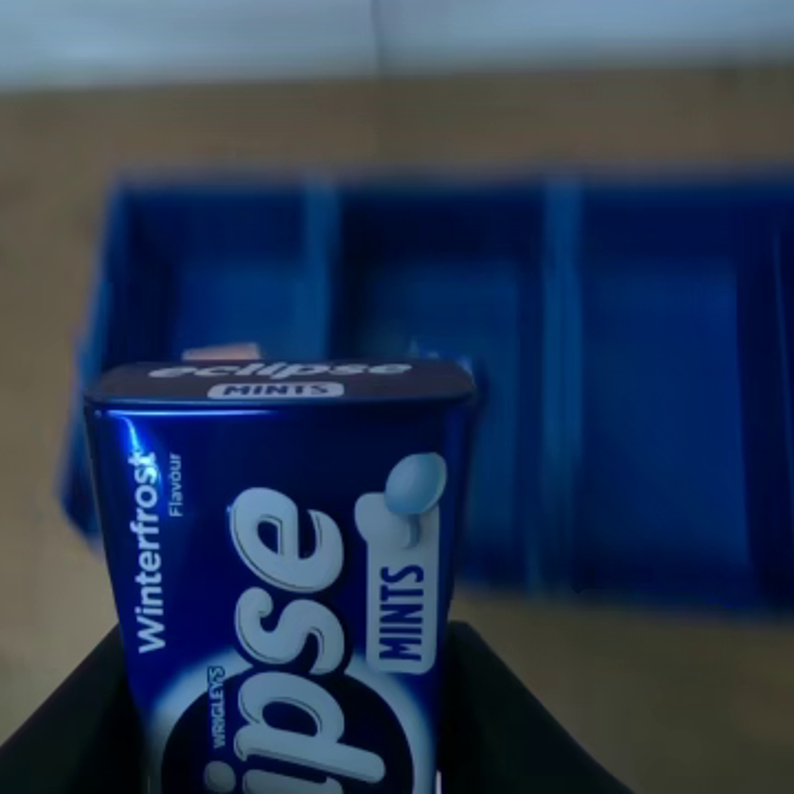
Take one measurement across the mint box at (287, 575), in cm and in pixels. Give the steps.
True size ~ 3.3 cm
Endpoints: (109, 575), (451, 575)
Size in pixels = 451 - 109 = 342 px
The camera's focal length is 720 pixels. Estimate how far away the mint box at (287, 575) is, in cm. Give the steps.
Distance = focal length * true size / size in pixels = 720 * 3.3 / 342 = 6.9 cm
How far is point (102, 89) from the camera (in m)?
0.443
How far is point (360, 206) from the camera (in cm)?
31.3
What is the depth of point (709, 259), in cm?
33.6
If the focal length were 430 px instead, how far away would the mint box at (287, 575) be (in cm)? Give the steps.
Distance = focal length * true size / size in pixels = 430 * 3.3 / 342 = 4.1 cm
